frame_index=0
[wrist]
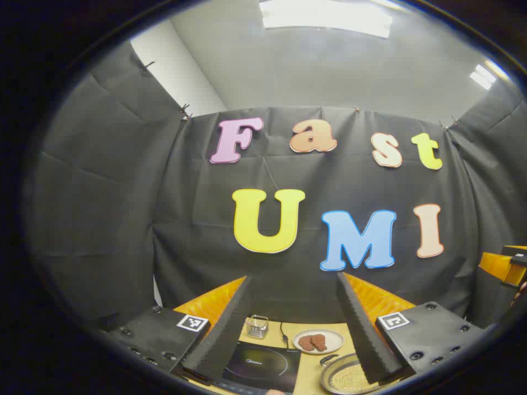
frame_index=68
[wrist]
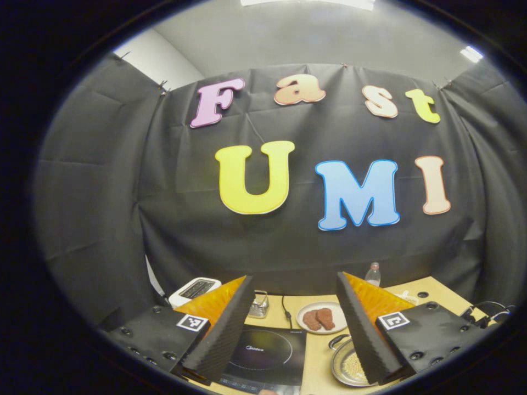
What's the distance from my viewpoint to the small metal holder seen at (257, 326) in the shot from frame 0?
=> 0.558 m.
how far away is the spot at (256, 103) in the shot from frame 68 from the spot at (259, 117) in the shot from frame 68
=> Around 0.118 m, point to point.
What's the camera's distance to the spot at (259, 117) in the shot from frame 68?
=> About 0.780 m from the camera.
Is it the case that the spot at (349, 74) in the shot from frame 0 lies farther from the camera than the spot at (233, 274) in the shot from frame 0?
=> yep
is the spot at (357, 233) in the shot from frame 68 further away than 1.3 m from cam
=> nope
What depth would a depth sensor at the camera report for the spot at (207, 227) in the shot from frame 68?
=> It's 0.755 m away.
